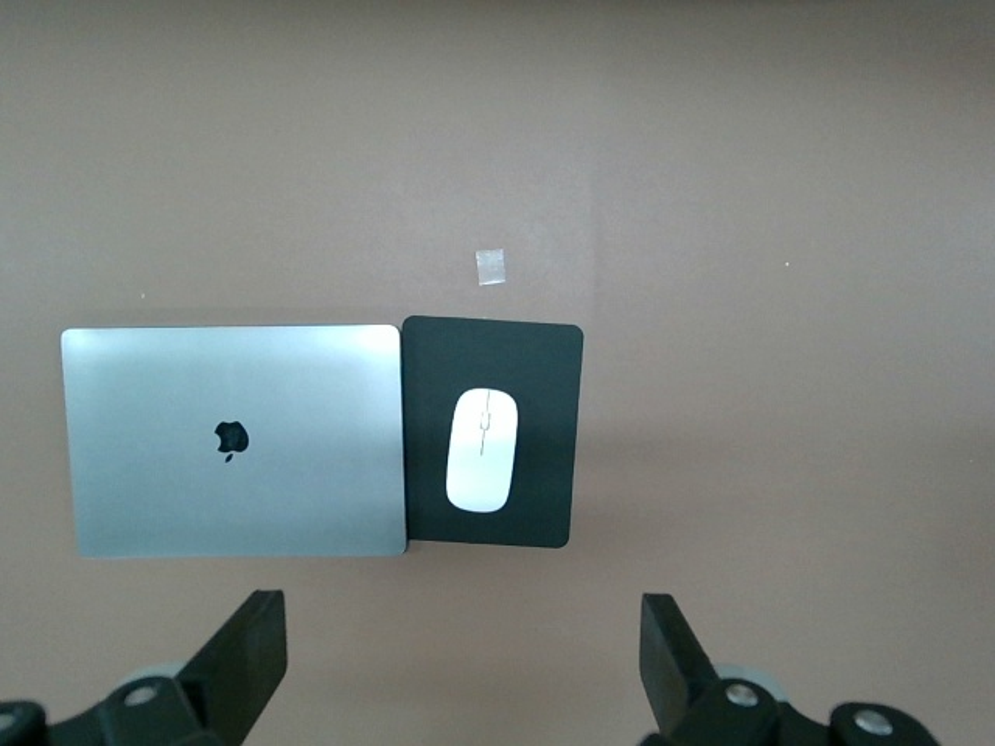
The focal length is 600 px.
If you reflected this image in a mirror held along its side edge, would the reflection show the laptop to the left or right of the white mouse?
right
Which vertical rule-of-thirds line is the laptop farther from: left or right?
right
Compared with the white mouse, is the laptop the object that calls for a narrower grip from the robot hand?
no
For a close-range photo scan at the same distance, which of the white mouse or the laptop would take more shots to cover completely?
the laptop
